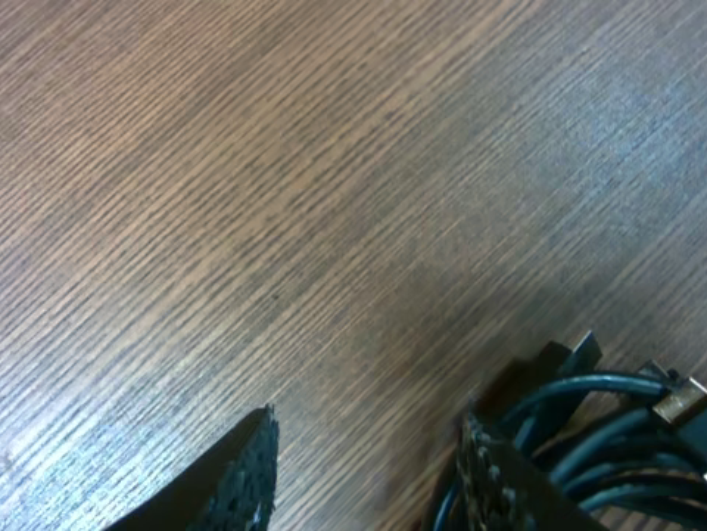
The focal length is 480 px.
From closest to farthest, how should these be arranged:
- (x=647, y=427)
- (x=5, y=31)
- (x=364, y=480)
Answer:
(x=647, y=427)
(x=364, y=480)
(x=5, y=31)

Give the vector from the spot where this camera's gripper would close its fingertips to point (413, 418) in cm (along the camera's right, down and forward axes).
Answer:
(1.5, 1.3, 5.0)

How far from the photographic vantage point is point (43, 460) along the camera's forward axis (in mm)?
147

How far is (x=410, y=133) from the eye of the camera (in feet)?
0.516

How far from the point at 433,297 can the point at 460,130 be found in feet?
0.183

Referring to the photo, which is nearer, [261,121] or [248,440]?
[248,440]

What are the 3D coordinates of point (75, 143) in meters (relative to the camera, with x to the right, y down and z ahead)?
(-0.091, -0.040, 0.160)

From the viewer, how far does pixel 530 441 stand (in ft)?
0.416

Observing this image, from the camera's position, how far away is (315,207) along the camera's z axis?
6.09 inches

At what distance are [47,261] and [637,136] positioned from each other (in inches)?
7.72

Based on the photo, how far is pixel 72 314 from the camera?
15.2cm

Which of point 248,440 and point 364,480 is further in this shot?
point 364,480

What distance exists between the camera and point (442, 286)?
0.492ft

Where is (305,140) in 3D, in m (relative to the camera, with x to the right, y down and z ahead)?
(-0.015, -0.041, 0.158)

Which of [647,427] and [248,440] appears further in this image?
[647,427]

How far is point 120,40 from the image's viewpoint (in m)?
0.165

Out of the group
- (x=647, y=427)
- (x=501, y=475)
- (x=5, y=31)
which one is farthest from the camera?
(x=5, y=31)

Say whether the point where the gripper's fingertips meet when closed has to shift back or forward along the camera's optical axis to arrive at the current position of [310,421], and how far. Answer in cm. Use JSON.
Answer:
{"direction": "forward", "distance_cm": 5.1}

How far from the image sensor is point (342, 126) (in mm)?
158

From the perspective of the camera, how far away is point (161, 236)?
155mm

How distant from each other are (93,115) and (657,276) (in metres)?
0.192

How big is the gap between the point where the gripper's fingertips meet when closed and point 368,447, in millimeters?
53

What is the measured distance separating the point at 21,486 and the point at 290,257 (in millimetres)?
105

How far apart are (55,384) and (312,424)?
0.080 meters

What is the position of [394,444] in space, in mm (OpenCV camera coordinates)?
(12, 54, 144)

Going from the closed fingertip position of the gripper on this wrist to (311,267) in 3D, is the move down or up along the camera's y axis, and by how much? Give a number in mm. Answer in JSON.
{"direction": "up", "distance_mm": 33}

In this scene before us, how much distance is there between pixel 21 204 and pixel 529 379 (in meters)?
0.166
